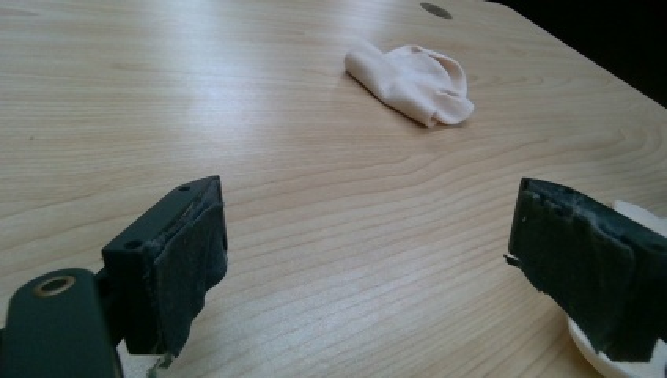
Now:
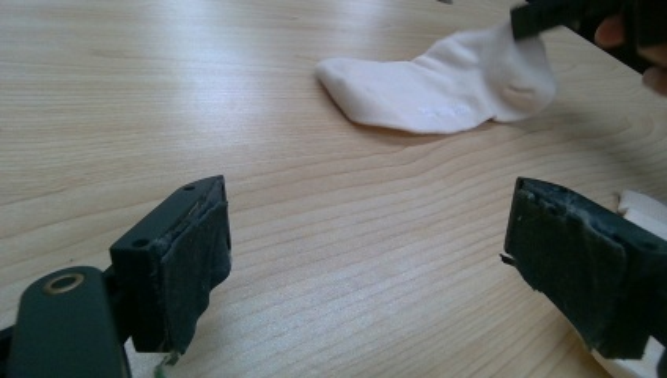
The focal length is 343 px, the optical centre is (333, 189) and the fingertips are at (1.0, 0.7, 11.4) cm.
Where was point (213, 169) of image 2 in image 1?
[227, 176]
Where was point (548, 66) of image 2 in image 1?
[545, 80]
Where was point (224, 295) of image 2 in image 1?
[239, 294]
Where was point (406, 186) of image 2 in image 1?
[408, 194]
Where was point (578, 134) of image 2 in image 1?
[573, 146]
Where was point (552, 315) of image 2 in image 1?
[546, 317]
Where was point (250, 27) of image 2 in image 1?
[260, 42]
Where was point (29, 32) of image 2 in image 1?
[55, 47]
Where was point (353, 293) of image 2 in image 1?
[358, 294]
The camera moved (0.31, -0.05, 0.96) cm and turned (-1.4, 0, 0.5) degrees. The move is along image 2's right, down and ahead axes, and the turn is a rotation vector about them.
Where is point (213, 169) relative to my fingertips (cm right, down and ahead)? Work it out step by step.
Match in image 1: (227, 176)
Lens distortion: small
Without the rotation = (227, 176) rotated by (1.4, 0, -0.5) degrees = (227, 169)
Disparity in x = 227 - 213 = 14 px
Pixels from centre = 227 - 333 = -106 px
Depth = (focal length × move right - pixels from centre × move ahead) / disparity = (343 × 0.31 - (-106) × 0.96) / 14 = (106.33 - (-101.76)) / 14 = 208.09 / 14 = 14.9 cm
Right of the camera = (x - centre x) × depth / focal length = (213 - 333) × 14.9 / 343 = -5.2 cm
Down from the camera = (y - centre y) × depth / focal length = (169 - 189) × 14.9 / 343 = -0.9 cm
Offset = (right, down, depth) - fingertips = (-5.2, -0.9, 14.9) - (1.0, 0.7, 11.4) = (-6.2, -1.6, 3.5) cm
If I closed now, would that point be between the fingertips? no
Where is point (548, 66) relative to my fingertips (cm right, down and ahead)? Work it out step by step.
Match in image 1: (545, 80)
Lens distortion: small
Without the rotation = (545, 80) rotated by (1.4, 0, -0.5) degrees = (546, 69)
Disparity in y = 69 - 66 = 3 px, too small to triangulate
Estimated depth ≈ 24.9 cm
Right of the camera ≈ 15.8 cm
Down from the camera ≈ -9.0 cm
Offset = (right, down, depth) - fingertips = (15.8, -9.0, 24.9) - (1.0, 0.7, 11.4) = (14.8, -9.7, 13.5) cm
If I closed now, would that point be between the fingertips? no
